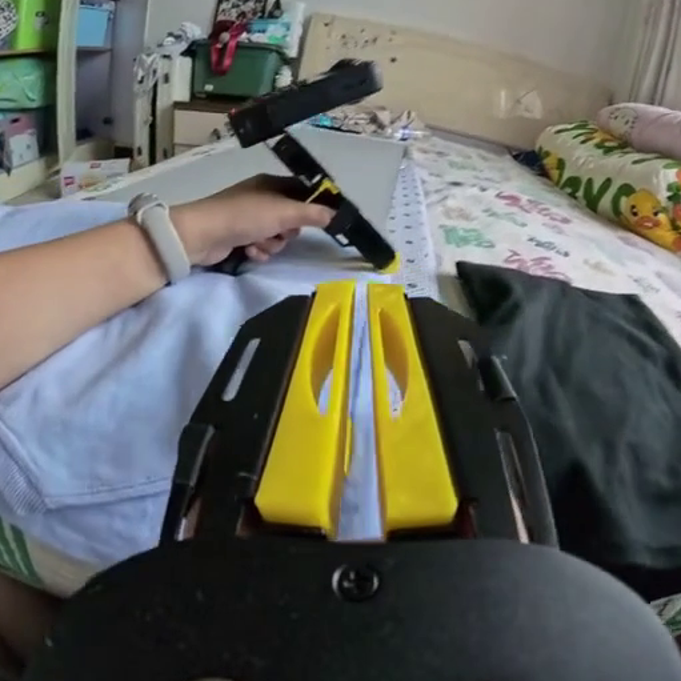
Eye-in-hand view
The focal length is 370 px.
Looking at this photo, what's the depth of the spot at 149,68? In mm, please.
About 1840 mm
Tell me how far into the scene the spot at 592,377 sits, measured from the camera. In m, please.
About 0.367 m
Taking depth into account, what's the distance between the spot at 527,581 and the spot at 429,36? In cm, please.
About 295.4 cm
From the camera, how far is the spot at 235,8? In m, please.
About 2.007 m
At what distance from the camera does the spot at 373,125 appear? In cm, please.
About 194.6 cm
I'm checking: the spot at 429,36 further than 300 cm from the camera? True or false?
False
